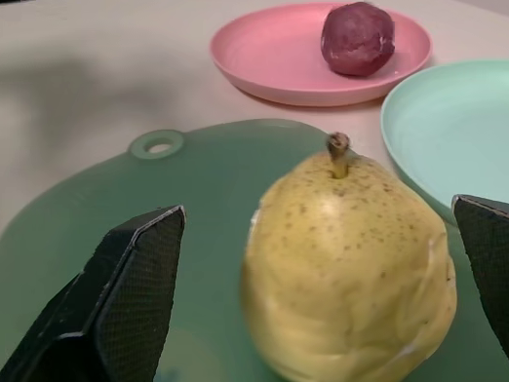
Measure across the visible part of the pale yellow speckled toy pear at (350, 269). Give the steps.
Real size ≈ 6.4 cm
Opposite edges: (263, 357), (421, 200)
Size in pixels = √((421 − 263)² + (357 − 200)²) = 223 px
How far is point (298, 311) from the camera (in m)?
0.098
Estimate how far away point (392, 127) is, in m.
0.247
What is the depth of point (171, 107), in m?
0.301
